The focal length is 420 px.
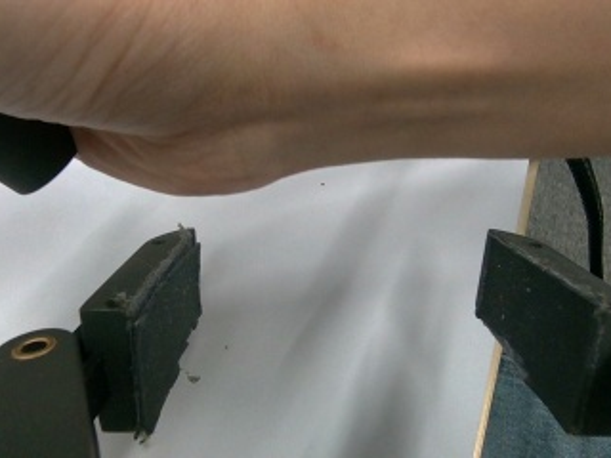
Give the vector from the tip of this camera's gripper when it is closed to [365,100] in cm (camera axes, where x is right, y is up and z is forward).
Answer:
(0.3, 3.4, -2.8)

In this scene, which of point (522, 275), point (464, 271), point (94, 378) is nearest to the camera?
point (94, 378)

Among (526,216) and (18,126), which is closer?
(18,126)

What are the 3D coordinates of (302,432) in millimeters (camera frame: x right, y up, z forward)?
(-1, -62, 125)

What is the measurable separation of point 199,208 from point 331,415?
0.10 m

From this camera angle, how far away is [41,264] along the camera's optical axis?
0.537 ft

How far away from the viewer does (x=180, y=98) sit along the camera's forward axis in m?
0.07

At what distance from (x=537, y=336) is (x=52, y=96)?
0.10 m

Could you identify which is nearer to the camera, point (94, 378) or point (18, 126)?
point (94, 378)

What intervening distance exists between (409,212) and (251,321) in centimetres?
8.1

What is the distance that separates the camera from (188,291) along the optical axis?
9.1 cm

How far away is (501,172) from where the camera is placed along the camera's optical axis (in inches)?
7.54

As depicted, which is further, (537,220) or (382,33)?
(537,220)

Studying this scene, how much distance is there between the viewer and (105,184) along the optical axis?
0.625 feet

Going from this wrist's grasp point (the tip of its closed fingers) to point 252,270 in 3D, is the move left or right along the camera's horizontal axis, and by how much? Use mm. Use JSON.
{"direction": "left", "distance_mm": 29}

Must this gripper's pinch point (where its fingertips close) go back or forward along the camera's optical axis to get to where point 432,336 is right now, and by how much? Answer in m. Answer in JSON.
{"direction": "forward", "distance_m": 0.029}

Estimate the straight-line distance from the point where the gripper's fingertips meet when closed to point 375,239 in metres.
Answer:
0.06

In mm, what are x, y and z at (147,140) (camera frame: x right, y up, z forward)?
(-34, 19, 88)

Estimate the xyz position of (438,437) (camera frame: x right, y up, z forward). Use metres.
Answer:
(0.040, -0.063, 0.124)

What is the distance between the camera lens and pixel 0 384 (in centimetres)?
5.5

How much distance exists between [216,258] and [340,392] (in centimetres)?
6.9

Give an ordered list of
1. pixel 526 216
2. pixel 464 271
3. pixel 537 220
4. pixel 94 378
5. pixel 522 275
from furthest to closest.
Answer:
pixel 537 220 → pixel 526 216 → pixel 464 271 → pixel 522 275 → pixel 94 378

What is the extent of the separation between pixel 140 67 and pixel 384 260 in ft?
0.39

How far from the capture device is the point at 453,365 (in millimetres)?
137

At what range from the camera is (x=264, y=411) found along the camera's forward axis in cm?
12.9

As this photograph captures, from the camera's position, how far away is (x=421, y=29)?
0.08m
